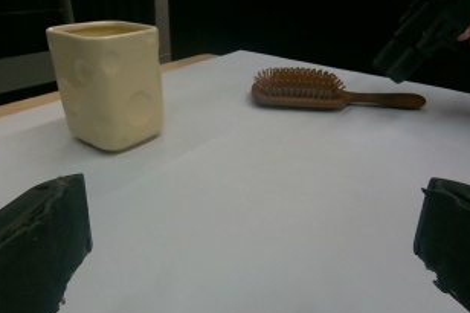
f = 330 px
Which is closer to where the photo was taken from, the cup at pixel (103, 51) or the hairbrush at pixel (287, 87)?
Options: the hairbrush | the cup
the cup

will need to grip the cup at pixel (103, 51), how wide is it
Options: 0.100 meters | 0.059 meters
0.100 meters

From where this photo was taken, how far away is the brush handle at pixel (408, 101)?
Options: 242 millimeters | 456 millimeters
456 millimeters

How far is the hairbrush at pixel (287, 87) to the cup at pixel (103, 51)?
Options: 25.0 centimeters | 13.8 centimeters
25.0 centimeters

